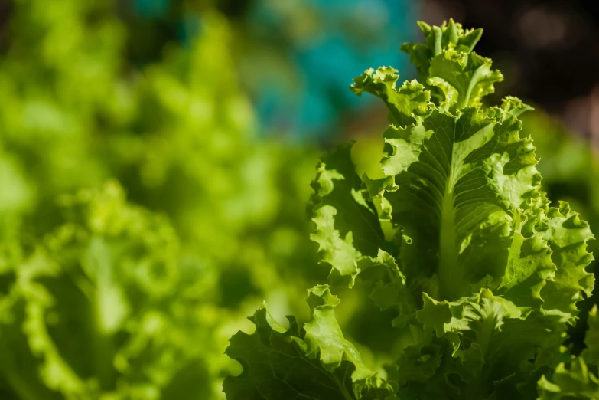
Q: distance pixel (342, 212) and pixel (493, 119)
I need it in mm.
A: About 100 mm.
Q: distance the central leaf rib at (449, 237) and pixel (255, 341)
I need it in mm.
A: About 119 mm.
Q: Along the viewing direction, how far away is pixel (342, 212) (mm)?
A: About 553 mm.
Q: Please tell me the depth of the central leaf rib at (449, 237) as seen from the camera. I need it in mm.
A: About 550 mm.
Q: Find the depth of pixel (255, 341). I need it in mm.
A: About 541 mm.
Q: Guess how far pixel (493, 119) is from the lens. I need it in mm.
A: About 505 mm.
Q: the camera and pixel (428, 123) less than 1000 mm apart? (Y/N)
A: Y.
